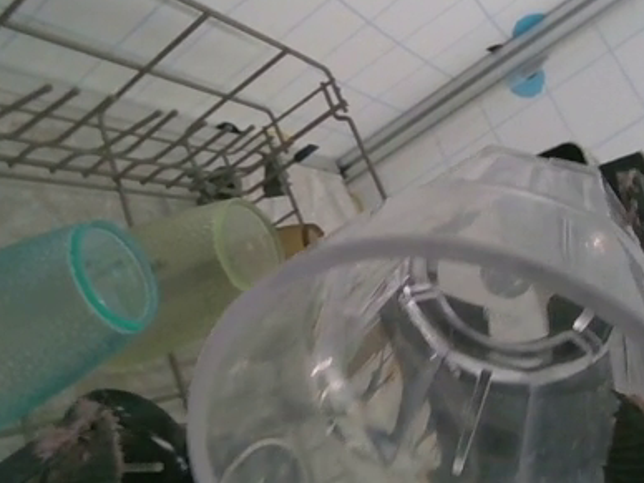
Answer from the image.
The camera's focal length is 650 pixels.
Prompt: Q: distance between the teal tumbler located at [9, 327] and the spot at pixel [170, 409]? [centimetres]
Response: 20.3 cm

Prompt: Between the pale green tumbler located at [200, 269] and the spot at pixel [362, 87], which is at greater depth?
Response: the spot at pixel [362, 87]

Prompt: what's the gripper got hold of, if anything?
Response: a clear plastic container

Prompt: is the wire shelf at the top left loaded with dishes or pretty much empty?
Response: pretty much empty

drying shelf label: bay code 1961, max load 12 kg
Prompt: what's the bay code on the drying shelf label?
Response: 1961

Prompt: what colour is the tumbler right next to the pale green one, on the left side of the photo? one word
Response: teal

